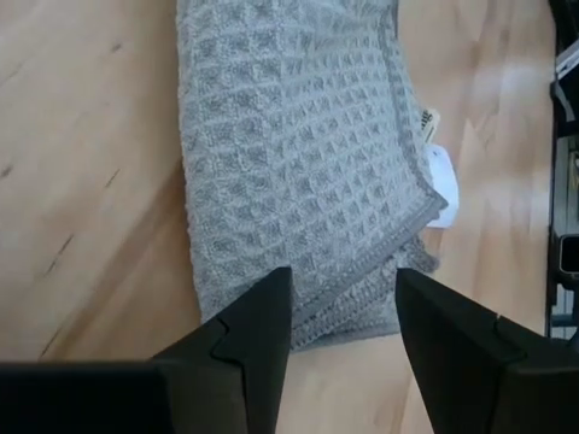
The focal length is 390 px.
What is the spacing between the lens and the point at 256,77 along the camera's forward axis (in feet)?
0.351

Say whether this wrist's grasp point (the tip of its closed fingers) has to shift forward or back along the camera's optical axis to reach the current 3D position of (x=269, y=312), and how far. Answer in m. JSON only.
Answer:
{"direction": "back", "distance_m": 0.030}

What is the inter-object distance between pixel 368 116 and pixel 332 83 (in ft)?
0.067

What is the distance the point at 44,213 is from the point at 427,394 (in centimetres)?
9.2

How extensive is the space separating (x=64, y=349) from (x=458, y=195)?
0.218 metres

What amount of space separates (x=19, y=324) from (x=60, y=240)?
0.060 ft

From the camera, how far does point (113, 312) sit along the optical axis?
0.093 meters

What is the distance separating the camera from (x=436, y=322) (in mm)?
78

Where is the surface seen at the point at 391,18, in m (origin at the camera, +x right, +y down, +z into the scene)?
(0.044, -0.085, 0.164)

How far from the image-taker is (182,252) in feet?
0.350

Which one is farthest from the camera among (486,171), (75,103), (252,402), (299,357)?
(486,171)

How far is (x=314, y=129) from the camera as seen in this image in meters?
0.123

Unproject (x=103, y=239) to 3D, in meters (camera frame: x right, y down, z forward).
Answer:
(-0.043, 0.005, 0.093)

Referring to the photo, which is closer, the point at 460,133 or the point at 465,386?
the point at 465,386

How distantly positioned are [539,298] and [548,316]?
24 millimetres

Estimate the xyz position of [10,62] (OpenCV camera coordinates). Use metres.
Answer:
(-0.059, -0.033, 0.086)

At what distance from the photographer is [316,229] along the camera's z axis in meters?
0.117

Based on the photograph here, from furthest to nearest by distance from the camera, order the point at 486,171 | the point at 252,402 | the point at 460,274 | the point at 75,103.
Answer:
1. the point at 486,171
2. the point at 460,274
3. the point at 75,103
4. the point at 252,402

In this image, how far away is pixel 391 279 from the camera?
5.26 inches

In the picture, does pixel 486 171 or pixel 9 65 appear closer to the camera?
pixel 9 65

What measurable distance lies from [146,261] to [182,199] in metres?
0.019

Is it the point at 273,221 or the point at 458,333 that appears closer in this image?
the point at 458,333

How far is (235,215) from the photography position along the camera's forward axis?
4.02 inches

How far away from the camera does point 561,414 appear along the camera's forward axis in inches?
1.74

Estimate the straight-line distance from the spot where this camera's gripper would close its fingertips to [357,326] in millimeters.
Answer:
25

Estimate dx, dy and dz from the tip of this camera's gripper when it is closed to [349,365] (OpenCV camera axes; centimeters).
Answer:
(0.6, 3.6, 3.7)

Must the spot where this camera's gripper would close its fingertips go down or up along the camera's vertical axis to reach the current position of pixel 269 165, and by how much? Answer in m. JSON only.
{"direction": "up", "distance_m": 0.034}
